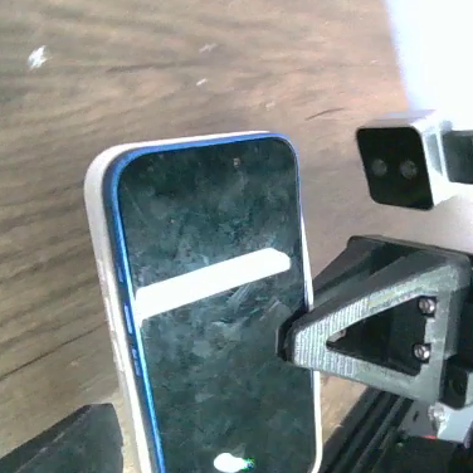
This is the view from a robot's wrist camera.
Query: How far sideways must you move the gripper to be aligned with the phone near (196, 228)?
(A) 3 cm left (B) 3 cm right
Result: A
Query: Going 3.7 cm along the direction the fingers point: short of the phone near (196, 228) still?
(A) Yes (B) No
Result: A
